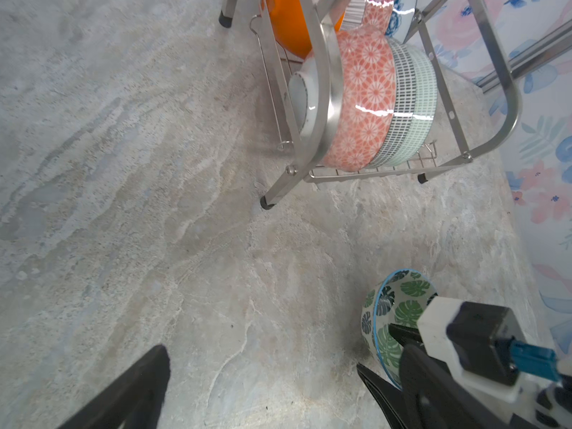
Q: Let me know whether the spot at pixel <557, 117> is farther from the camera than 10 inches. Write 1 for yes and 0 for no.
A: 1
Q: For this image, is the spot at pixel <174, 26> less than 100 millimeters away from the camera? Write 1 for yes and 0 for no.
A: 0
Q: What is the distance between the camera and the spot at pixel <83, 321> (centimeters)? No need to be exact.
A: 18 centimeters
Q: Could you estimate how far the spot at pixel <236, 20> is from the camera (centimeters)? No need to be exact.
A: 32 centimeters
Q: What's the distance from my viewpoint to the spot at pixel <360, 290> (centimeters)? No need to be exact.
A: 31 centimeters
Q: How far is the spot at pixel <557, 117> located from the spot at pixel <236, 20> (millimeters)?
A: 760 millimeters
